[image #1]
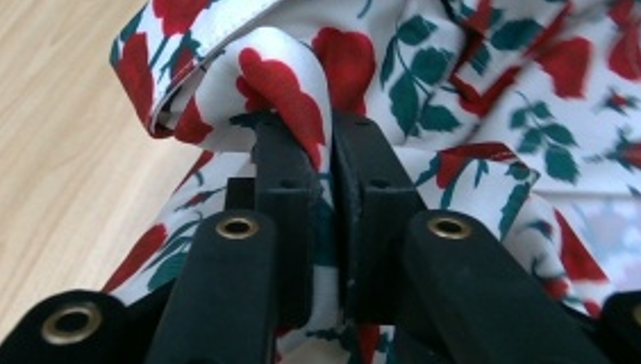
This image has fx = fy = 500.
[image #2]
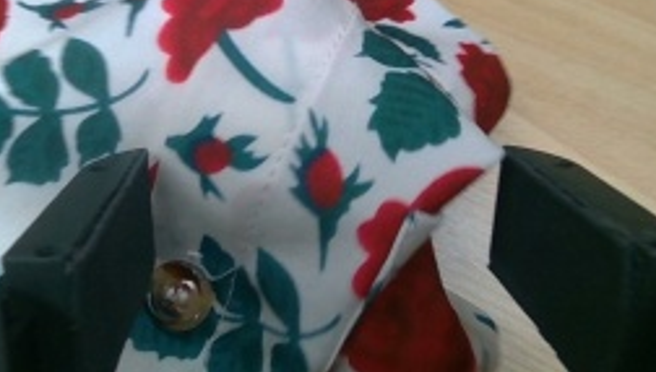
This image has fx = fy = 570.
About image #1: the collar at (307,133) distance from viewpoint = 0.10 m
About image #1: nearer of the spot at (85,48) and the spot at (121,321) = The spot at (121,321)
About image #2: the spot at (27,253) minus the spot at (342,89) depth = -0.05 m
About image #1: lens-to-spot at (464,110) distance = 0.22 m
